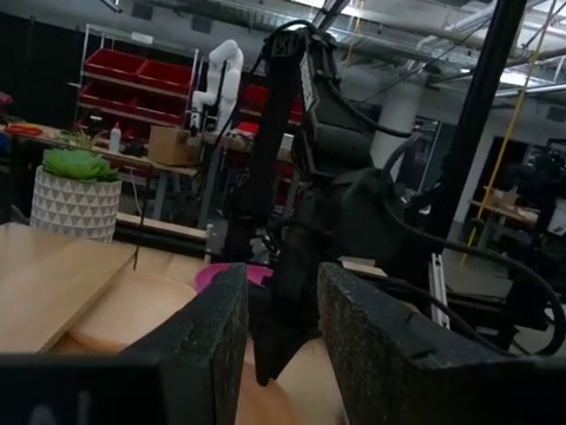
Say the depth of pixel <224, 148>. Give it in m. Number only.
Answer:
2.81
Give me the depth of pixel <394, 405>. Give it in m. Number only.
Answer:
0.06
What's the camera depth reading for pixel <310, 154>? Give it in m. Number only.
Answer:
0.39
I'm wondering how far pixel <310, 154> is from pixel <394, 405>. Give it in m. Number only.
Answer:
0.34
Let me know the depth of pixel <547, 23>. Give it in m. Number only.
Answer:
3.87
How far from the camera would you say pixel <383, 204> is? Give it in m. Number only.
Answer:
0.33
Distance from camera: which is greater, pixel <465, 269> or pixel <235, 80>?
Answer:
pixel <465, 269>
